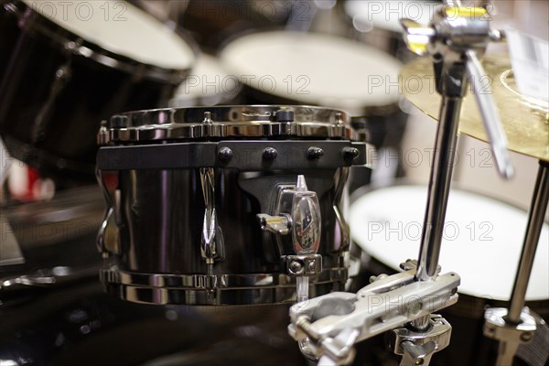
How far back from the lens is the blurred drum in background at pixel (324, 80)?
I'd say 160.0 cm.
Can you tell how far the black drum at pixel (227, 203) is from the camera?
Depth: 79.6 cm.
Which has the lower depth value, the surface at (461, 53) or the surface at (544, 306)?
It's the surface at (461, 53).
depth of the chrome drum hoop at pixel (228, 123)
The camera is 79.4 cm from the chrome drum hoop at pixel (228, 123).
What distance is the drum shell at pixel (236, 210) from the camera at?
About 79.8 cm.
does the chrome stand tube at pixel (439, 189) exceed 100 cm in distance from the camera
Nope.
